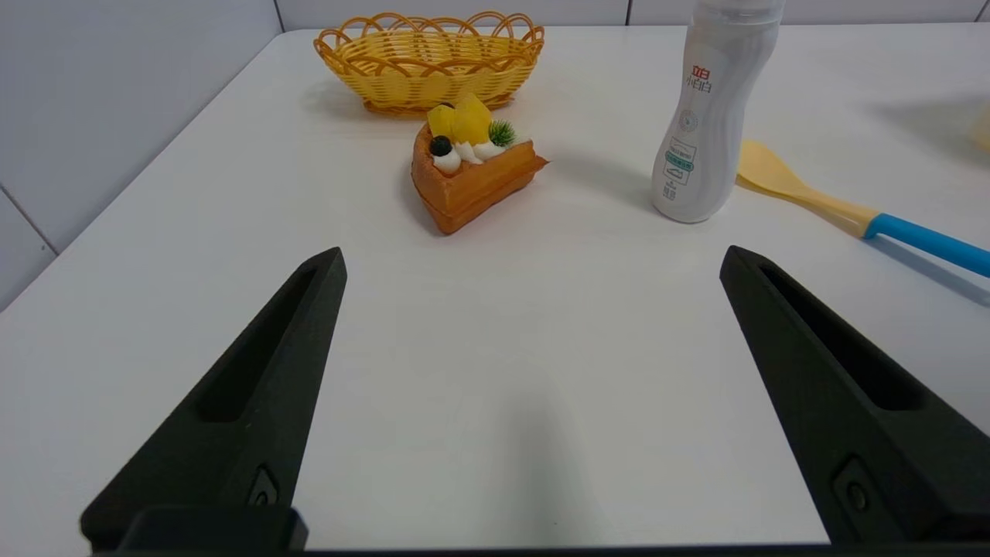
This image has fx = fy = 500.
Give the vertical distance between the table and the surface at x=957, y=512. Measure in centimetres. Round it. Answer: Relative to the table, the height of the surface at x=957, y=512 is 12 centimeters.
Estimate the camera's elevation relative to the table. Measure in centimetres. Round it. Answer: The lens's height over the table is 18 centimeters.
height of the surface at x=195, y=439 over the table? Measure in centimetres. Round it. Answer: Relative to the table, the height of the surface at x=195, y=439 is 12 centimeters.
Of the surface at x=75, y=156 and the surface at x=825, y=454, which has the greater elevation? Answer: Of the surface at x=75, y=156 and the surface at x=825, y=454, the surface at x=825, y=454 is higher.
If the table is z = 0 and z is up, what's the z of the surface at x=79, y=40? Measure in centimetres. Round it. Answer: Measured up from the table, the surface at x=79, y=40 is at 8 centimeters.
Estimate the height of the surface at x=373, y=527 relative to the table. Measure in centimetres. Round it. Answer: Measured up from the table, the surface at x=373, y=527 is at 0 centimeters.
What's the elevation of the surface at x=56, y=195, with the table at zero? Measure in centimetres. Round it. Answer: The surface at x=56, y=195 is 2 centimeters above the table.
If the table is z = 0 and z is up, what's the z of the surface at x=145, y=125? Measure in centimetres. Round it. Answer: The surface at x=145, y=125 is 2 centimeters above the table.
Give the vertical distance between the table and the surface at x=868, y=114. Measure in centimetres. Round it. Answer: The surface at x=868, y=114 is 0 centimeters above the table.
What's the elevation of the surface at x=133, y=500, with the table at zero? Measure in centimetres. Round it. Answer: Measured up from the table, the surface at x=133, y=500 is at 12 centimeters.
